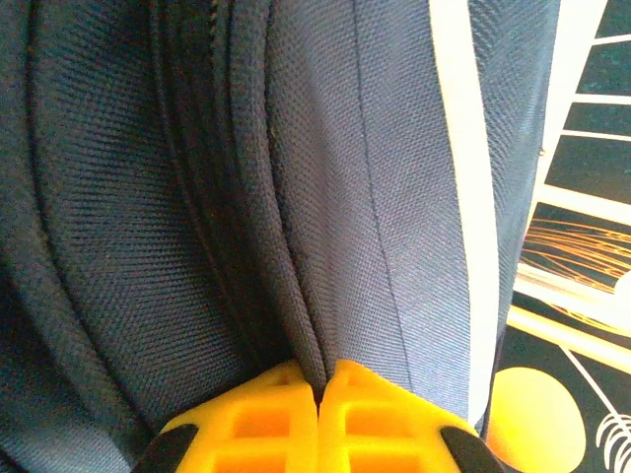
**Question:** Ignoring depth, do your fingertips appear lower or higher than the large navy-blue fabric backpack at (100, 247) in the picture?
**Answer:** Lower

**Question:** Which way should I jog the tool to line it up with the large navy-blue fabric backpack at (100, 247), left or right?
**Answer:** Left

